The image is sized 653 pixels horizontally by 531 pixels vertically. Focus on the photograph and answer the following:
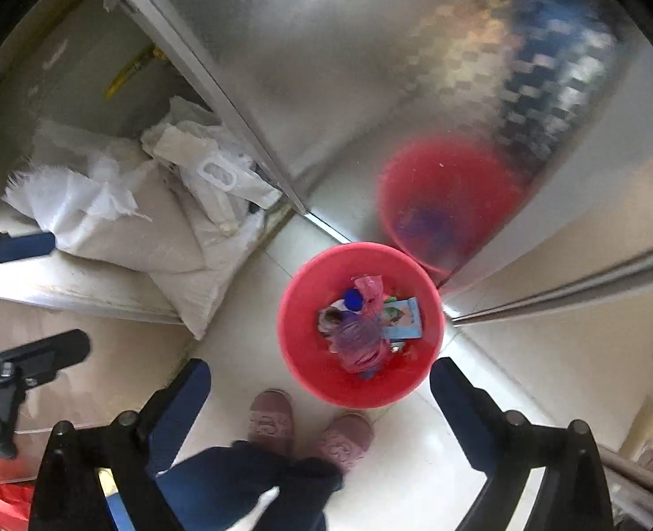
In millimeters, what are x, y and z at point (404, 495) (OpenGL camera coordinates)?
(159, -451, -369)

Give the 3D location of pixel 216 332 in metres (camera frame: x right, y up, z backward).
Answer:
(-0.239, -0.143, -0.534)

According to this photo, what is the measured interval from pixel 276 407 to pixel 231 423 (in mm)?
151

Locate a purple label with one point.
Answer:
(357,340)

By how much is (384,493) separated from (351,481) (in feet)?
0.251

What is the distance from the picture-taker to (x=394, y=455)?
405 mm

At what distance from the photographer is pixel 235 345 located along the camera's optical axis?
1.745 feet

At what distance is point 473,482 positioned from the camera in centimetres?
34.2

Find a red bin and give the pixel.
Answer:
(408,380)

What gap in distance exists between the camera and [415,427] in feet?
1.349

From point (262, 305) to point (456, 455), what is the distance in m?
0.492

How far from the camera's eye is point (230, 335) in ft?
1.754

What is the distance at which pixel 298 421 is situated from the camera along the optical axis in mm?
485

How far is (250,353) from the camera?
0.528 m

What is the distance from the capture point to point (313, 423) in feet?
1.570
